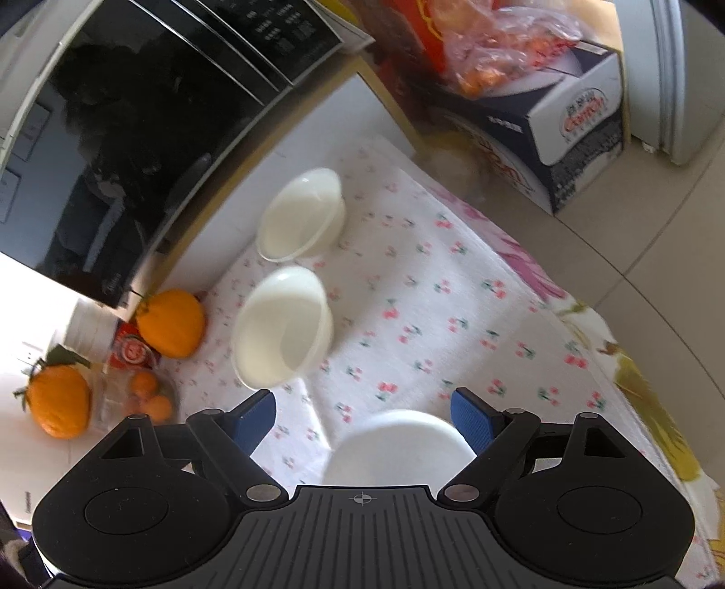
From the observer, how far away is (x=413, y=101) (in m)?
0.612

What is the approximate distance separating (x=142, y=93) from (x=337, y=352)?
0.331 m

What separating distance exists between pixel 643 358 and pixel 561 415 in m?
0.362

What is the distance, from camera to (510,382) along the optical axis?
0.659ft

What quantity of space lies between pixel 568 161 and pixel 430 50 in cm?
28.6

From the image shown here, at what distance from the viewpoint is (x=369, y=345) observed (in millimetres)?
277

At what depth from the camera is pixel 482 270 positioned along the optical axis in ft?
0.780

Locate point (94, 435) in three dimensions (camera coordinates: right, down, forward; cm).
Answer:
(-36.5, 16.5, 32.9)

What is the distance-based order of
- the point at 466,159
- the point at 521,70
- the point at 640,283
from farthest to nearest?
the point at 466,159
the point at 640,283
the point at 521,70

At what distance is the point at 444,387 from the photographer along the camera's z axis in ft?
0.745

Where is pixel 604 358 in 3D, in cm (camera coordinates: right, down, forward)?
(15.0, 2.8, 17.2)

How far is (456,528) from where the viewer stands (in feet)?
0.153

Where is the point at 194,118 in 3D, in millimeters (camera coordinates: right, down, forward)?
(-176, -203, 279)

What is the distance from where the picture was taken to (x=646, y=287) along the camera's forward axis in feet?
1.307

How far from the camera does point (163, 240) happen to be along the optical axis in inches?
16.75

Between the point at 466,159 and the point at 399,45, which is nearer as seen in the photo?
the point at 399,45

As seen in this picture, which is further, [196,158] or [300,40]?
[196,158]

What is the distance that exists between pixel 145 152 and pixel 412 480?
0.396 metres

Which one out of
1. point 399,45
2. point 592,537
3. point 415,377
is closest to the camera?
point 592,537

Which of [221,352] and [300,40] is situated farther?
[221,352]

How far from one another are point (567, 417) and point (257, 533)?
19.1 cm

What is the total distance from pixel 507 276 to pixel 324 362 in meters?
0.169

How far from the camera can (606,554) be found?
3.3 cm
